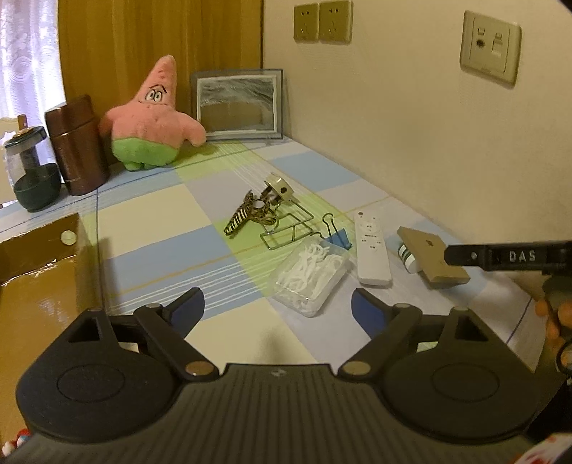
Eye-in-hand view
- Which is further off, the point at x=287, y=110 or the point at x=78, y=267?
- the point at x=287, y=110
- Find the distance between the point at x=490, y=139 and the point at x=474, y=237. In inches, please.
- 5.7 inches
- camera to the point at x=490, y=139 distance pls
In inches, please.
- 10.3 inches
